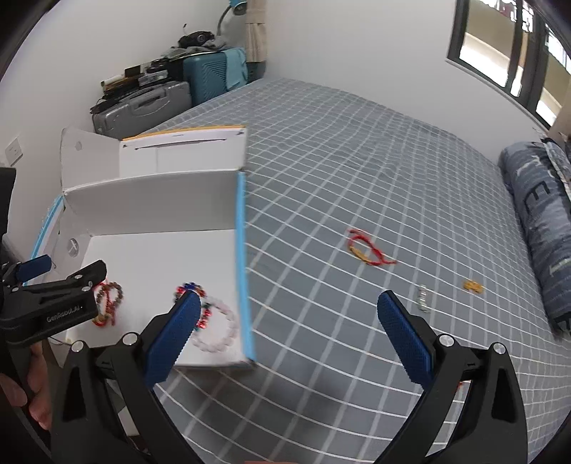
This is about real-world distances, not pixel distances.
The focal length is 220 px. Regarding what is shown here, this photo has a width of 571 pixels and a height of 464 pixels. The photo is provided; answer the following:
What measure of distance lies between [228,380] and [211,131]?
49.4cm

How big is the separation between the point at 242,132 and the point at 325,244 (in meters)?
0.325

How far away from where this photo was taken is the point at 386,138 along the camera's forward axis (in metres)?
0.747

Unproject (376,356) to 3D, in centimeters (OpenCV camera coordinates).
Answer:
(11.4, 16.6, 24.7)

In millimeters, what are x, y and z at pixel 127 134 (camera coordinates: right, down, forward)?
(-639, -385, 619)

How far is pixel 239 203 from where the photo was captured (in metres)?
0.240

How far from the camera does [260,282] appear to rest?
0.308 m

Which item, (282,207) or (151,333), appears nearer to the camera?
(151,333)

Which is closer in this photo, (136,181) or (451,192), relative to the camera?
(136,181)

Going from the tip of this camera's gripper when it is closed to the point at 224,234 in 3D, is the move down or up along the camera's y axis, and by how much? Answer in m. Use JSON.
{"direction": "up", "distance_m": 0.034}

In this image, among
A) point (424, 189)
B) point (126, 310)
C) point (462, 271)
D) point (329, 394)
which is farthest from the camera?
point (424, 189)

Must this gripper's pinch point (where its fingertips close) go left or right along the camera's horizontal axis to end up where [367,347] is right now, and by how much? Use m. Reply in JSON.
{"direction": "right", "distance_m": 0.100}

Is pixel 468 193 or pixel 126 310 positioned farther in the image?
pixel 468 193

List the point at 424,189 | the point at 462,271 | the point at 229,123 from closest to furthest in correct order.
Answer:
1. the point at 462,271
2. the point at 424,189
3. the point at 229,123

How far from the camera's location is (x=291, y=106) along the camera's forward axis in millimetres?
834

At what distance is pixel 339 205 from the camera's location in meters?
0.451

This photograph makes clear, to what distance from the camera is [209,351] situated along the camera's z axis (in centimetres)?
23.5

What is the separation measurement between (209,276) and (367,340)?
24.1 cm

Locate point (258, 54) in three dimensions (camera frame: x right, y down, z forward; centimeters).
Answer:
(-17.8, -97.0, 90.2)

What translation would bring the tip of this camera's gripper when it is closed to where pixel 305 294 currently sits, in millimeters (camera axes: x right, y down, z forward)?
(19, 50, 173)

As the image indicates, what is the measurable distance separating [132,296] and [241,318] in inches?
8.66

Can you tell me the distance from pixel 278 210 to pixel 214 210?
13.3 centimetres

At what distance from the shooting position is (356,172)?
556mm

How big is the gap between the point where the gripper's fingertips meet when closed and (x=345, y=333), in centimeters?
18.3

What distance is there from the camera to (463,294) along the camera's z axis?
32.2 cm

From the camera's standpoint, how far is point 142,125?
662 millimetres

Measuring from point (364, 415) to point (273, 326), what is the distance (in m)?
0.173
